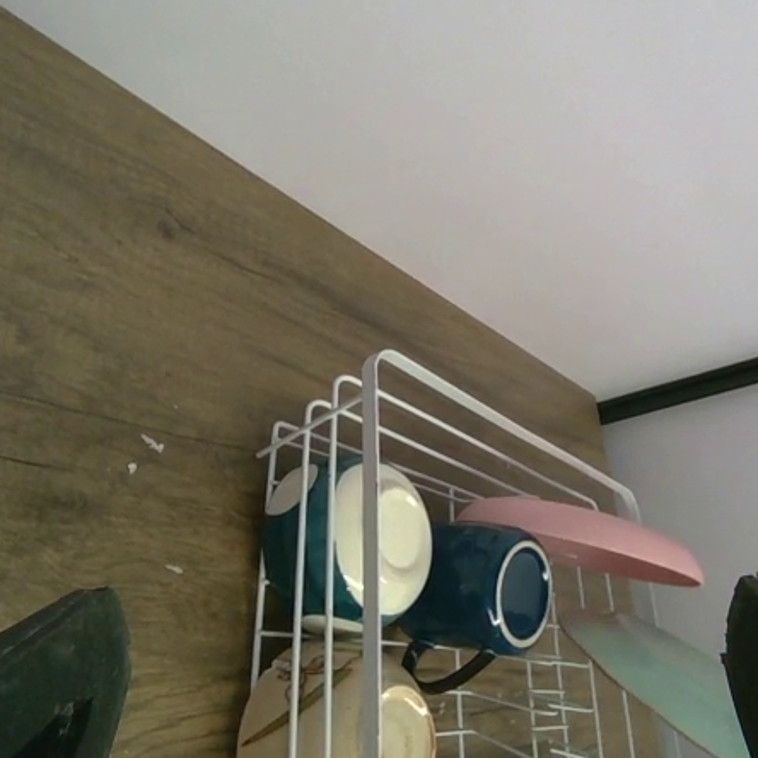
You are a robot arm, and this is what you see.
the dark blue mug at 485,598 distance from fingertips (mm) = 353
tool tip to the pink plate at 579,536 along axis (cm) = 30.3
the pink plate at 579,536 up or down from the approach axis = down
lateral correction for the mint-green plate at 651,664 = right
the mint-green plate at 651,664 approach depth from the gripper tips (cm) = 24.6
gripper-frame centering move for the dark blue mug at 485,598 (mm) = 40 to the right; 236 down
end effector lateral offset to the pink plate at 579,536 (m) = 0.108 to the right
